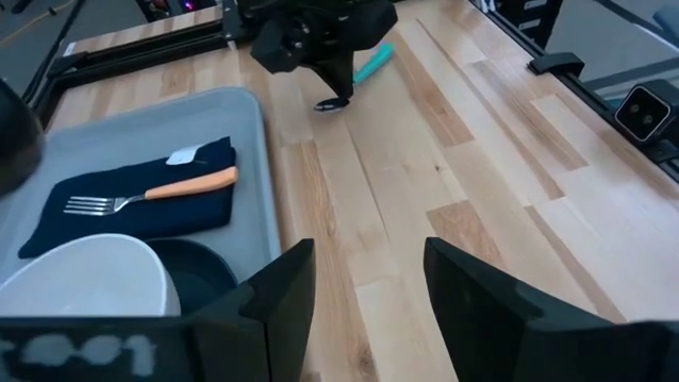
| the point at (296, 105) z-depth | 48.2cm |
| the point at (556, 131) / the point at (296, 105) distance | 32.5cm |
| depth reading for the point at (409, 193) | 36.3cm |
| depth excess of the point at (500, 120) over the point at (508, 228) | 8.8cm |
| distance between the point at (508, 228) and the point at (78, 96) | 68.7cm |
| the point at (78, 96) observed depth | 58.4cm |
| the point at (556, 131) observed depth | 38.8cm |
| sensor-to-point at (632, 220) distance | 30.9cm |
